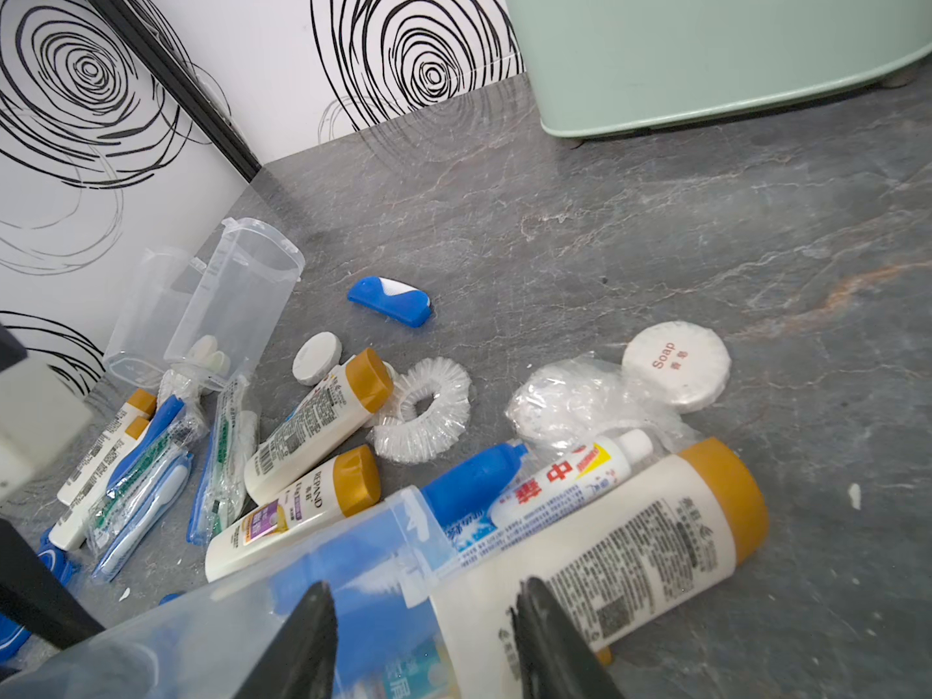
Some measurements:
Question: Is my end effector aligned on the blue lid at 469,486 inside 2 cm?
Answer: no

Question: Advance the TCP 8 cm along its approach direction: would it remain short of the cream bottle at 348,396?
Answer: yes

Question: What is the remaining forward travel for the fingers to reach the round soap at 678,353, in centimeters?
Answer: 12.3

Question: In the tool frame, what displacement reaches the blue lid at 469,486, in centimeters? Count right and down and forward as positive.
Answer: [1.8, 4.5, 8.3]

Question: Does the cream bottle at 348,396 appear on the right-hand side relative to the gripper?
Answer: no

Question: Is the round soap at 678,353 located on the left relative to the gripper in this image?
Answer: no

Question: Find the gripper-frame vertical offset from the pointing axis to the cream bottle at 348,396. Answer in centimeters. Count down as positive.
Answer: 5.7

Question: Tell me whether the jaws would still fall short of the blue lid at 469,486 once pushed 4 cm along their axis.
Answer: yes

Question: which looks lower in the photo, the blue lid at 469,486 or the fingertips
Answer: the fingertips

